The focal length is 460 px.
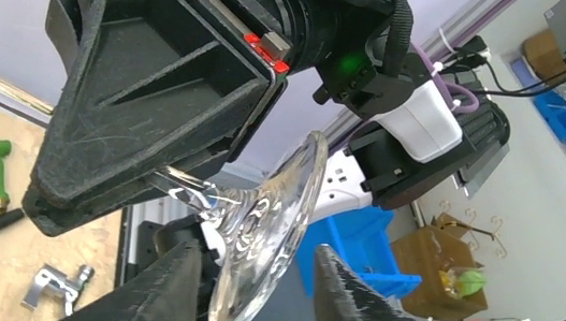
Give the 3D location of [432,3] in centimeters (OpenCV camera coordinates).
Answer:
(21.7, -22.8, 67.8)

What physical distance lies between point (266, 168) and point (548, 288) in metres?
2.097

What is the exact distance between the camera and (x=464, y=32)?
694 millimetres

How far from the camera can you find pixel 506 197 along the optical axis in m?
2.637

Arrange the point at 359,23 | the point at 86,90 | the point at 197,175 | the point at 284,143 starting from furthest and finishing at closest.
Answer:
the point at 284,143 > the point at 359,23 > the point at 197,175 > the point at 86,90

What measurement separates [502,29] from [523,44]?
0.618 feet

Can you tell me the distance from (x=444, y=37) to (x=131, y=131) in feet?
2.170

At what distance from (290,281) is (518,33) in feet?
8.998

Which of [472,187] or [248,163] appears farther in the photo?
[248,163]

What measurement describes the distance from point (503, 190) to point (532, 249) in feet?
1.223

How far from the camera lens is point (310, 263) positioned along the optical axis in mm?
812

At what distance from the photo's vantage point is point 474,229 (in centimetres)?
262.0

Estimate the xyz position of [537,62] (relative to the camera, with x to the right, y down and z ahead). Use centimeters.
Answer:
(154.6, -59.3, 281.2)

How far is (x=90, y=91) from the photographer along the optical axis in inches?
5.57

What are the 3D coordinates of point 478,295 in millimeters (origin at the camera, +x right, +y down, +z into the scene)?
(792, 548, 1845)

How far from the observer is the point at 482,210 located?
8.859ft

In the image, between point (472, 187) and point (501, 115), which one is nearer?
point (472, 187)

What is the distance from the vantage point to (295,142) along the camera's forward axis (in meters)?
0.878

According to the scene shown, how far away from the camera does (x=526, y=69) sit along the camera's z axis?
2.847 metres

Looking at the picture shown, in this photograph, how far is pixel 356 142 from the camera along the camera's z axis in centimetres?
53.3

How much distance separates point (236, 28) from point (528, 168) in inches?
110.85

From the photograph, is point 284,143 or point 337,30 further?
point 284,143

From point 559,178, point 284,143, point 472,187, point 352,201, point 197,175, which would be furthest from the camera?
point 559,178
